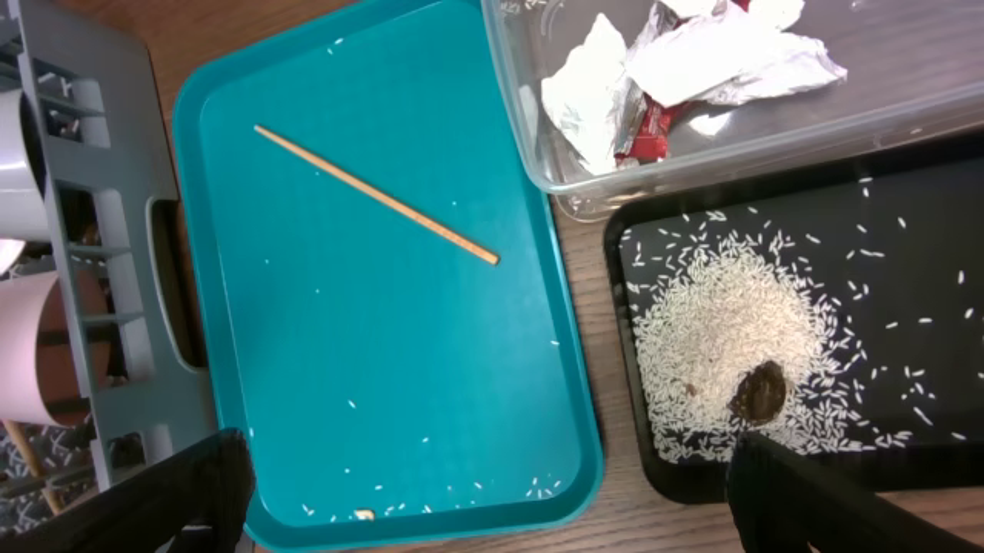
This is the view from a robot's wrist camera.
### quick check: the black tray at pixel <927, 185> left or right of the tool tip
Right

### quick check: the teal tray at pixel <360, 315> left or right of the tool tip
Left

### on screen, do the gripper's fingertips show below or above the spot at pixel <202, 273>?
Below

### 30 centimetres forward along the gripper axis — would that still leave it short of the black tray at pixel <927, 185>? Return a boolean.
False

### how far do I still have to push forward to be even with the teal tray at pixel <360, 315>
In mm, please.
275 millimetres

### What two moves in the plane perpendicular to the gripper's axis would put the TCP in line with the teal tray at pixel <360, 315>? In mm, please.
Left 103 millimetres, down 123 millimetres

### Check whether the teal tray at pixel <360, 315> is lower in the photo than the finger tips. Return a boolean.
False

